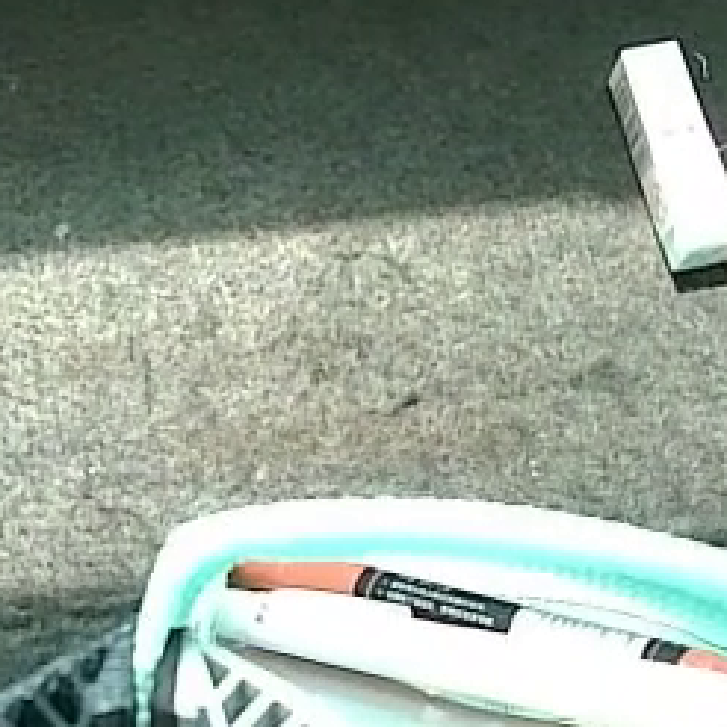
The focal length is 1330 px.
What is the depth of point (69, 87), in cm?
32.8
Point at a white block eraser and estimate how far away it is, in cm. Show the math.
Position in the image: (675, 158)
Edge pixels: (640, 48), (711, 261)
Size in the image = sqrt((711 - 640)^2 + (261 - 48)^2) = 225 px
Actual size: about 5.5 cm
Distance from the camera = focal length * actual size / size in the image = 1330 * 5.5 / 225 = 32.5 cm
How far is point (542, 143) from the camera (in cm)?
32.3
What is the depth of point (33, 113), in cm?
32.7
